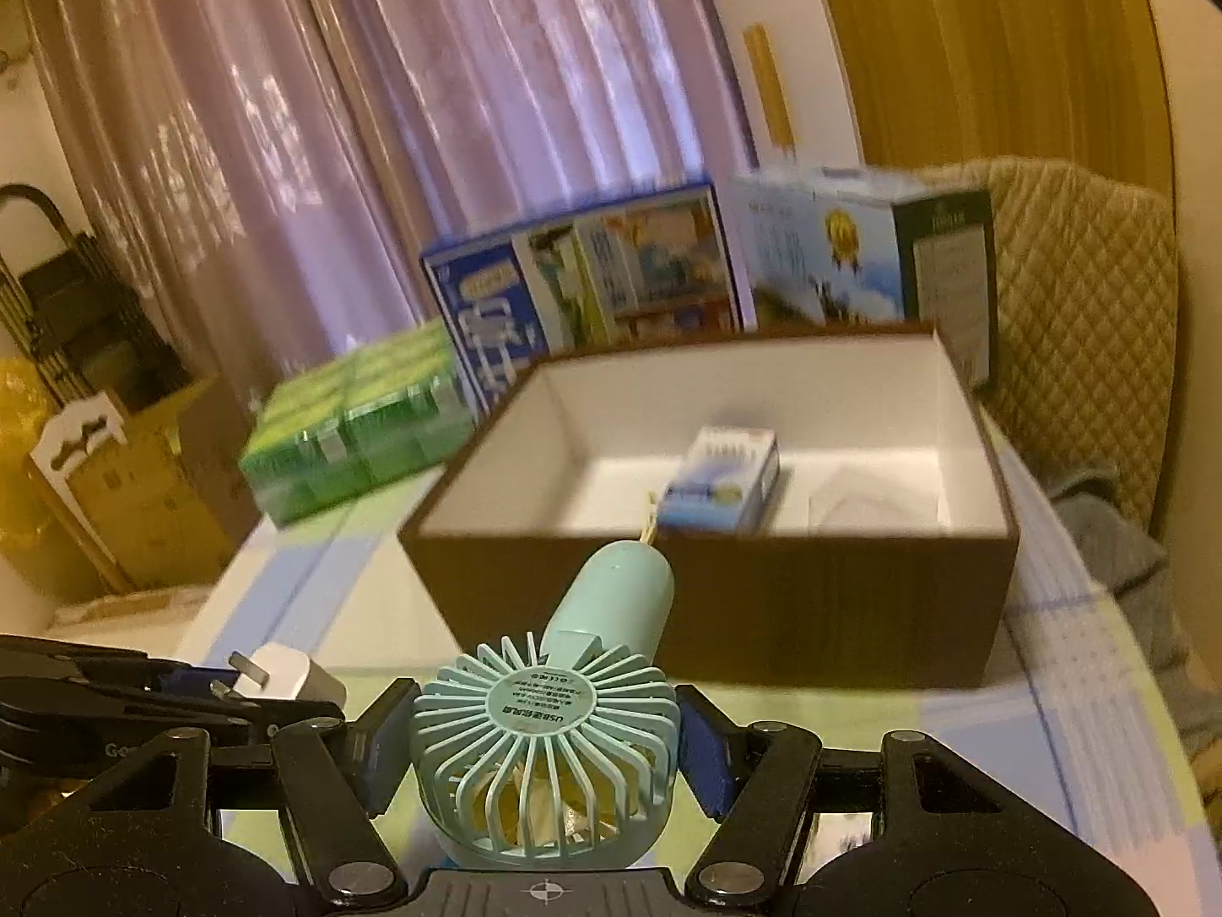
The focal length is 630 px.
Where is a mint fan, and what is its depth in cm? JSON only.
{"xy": [544, 751], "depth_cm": 11.3}
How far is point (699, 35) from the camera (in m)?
1.020
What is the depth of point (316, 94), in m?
1.200
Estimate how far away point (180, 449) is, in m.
1.110
